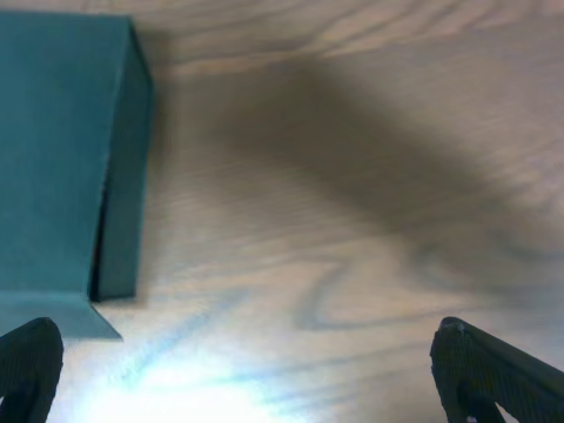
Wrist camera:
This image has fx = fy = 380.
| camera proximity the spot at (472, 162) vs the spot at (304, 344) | The spot at (304, 344) |
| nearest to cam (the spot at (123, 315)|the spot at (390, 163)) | The spot at (123, 315) |
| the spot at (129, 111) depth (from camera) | 251 millimeters |
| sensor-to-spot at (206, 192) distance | 305 millimeters |
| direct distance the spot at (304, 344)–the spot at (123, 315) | 139 millimeters |
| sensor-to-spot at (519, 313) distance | 323 millimeters |
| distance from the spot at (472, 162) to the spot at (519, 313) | 128 millimeters |
